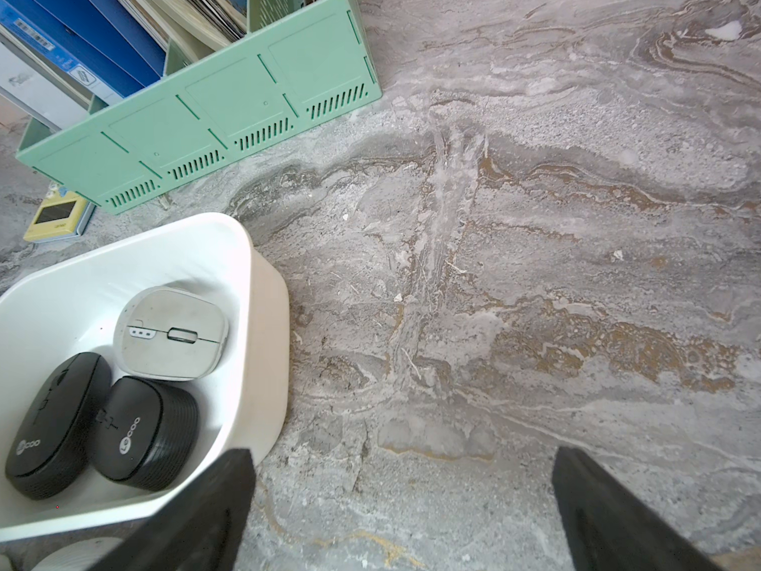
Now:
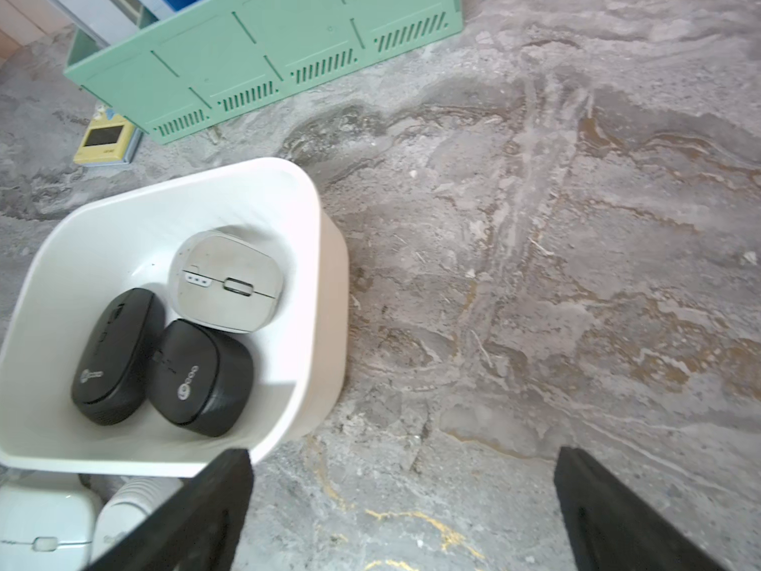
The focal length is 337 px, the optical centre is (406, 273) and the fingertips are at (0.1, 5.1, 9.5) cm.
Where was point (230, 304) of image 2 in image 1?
[174, 353]
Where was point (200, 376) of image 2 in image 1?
[142, 428]
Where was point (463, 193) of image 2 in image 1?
[389, 229]
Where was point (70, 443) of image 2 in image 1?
[4, 520]
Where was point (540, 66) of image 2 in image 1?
[445, 120]
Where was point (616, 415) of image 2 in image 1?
[528, 405]
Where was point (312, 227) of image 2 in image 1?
[246, 268]
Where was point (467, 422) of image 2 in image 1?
[402, 434]
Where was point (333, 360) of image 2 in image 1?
[272, 392]
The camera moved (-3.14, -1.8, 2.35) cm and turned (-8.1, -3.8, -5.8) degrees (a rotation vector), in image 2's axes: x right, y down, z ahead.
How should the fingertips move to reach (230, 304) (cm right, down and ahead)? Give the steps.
Same point in image 1: (174, 353)
Lens distortion: small
Without the rotation = (174, 353) rotated by (8.1, 3.8, 5.8) degrees = (205, 281)
Shift in x = 205 - 230 = -25 px
Pixels from centre = 205 - 406 = -201 px
Depth = (focal length * move right - pixels from centre * move ahead) / shift = (337 * (-3.14) - (-201) * 2.35) / (-25) = (-1058.18 - (-472.35)) / (-25) = -585.83 / (-25) = 23.4 cm
Right of the camera ≈ -12.1 cm
Down from the camera ≈ 2.0 cm
Offset = (right, down, depth) - fingertips = (-12.1, 2.0, 23.4) - (0.1, 5.1, 9.5) = (-12.2, -3.1, 13.9) cm
Between the fingers? no
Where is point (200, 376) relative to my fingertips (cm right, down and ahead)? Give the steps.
Same point in image 1: (142, 428)
Lens distortion: small, but non-square pixels can throw off triangulation
Depth by eye ≈ 22.0 cm
Right of the camera ≈ -13.4 cm
Down from the camera ≈ 6.3 cm
Offset = (right, down, depth) - fingertips = (-13.4, 6.3, 22.0) - (0.1, 5.1, 9.5) = (-13.5, 1.2, 12.5) cm
Between the fingers? no
